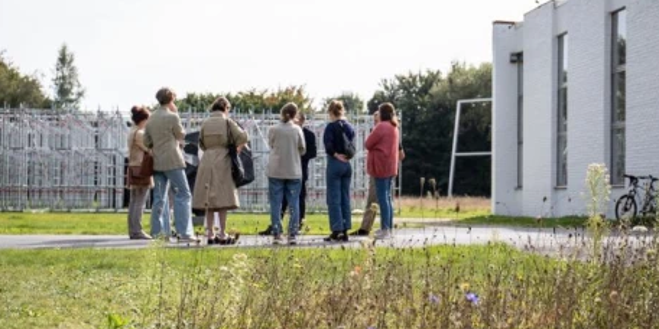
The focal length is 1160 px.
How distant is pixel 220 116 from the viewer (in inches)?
611

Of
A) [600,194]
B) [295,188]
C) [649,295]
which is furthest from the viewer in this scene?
[295,188]

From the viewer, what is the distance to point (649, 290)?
760 cm

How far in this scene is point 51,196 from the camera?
3543 centimetres

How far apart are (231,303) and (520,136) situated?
30041 mm

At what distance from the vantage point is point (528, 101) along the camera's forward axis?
34819mm

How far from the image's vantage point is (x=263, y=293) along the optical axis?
8.03 m

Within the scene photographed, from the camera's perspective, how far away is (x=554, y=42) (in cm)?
3289

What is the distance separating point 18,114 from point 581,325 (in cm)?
3053

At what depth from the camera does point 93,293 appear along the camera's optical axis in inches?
369

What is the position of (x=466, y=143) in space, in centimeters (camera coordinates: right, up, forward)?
(799, 122, 6813)

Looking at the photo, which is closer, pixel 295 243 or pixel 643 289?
pixel 643 289

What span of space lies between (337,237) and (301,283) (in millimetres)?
8459

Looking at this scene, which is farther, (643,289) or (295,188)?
(295,188)

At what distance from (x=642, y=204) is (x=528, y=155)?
9.11 m

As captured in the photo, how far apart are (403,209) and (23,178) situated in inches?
467

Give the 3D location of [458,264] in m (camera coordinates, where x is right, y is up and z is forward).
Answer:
(1.18, -0.91, 10.58)

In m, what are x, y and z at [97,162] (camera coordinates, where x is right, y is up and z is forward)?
(-7.13, 0.07, 35.74)

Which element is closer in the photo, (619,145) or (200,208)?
(200,208)

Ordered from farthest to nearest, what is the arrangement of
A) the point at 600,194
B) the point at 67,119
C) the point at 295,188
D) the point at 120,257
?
1. the point at 67,119
2. the point at 295,188
3. the point at 120,257
4. the point at 600,194

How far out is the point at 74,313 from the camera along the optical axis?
8.23 meters

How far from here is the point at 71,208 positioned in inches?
1373

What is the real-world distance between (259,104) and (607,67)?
3857 centimetres
